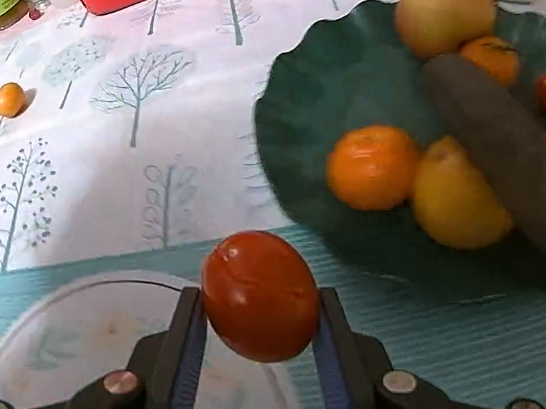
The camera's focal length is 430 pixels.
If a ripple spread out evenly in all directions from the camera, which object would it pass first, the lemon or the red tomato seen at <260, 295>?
the red tomato
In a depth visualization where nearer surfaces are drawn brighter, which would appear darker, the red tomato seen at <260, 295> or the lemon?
the lemon
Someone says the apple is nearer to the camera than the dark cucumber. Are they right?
no
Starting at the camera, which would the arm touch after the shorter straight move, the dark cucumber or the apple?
the dark cucumber
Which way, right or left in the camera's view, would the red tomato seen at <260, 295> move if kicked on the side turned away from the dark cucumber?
right
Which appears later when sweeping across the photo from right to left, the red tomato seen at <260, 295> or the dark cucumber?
the red tomato
